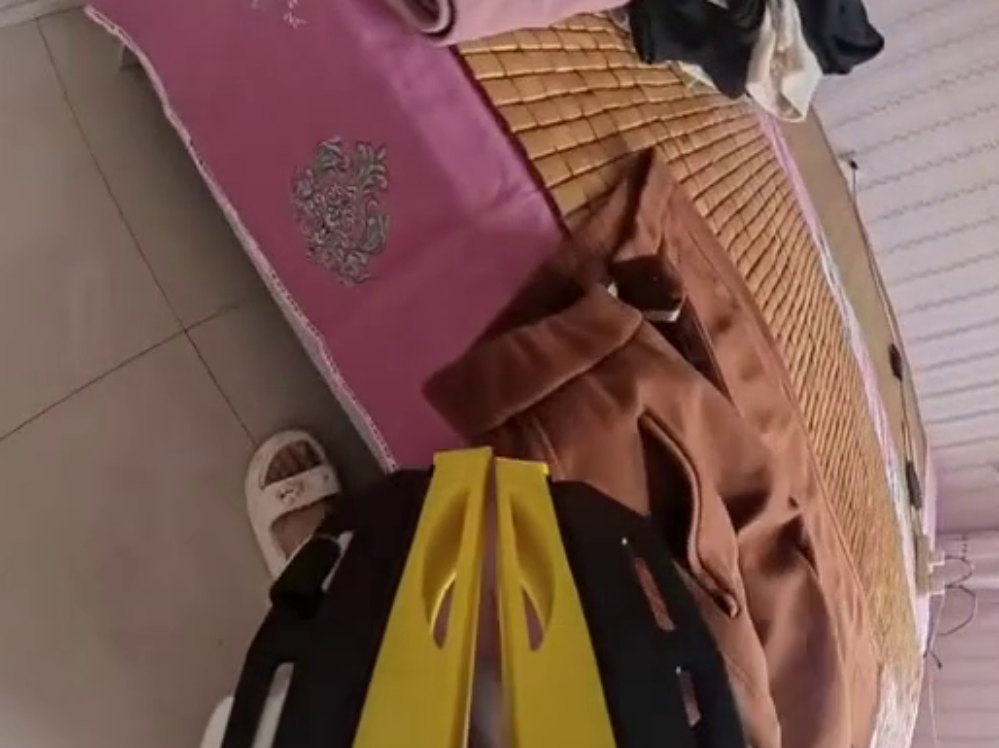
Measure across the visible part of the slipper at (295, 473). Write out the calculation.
Physical span ≈ 15.7 cm
Edges: (253, 532), (320, 441)
Apparent span = √((320 − 253)² + (532 − 441)²) = 113 px
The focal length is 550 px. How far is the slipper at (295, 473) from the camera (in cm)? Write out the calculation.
Depth = focal length × physical span / apparent span = 550 × 15.7 / 113 = 76.4 cm
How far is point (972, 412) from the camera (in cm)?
191.6
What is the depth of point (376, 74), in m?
0.339
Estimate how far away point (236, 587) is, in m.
0.673
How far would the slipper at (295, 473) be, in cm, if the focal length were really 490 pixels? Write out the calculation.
Depth = focal length × physical span / apparent span = 490 × 15.7 / 113 = 68.1 cm
